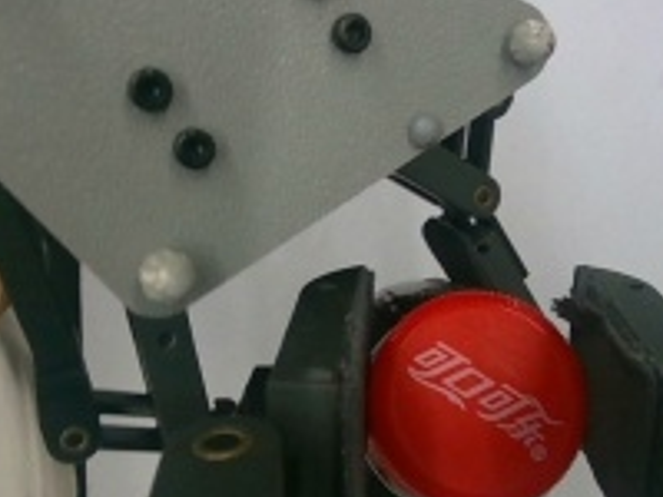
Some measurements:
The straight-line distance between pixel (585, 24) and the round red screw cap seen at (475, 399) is 29.2 cm.
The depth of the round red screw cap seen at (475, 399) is 8.5 cm.
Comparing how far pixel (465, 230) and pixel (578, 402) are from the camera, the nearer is pixel (578, 402).
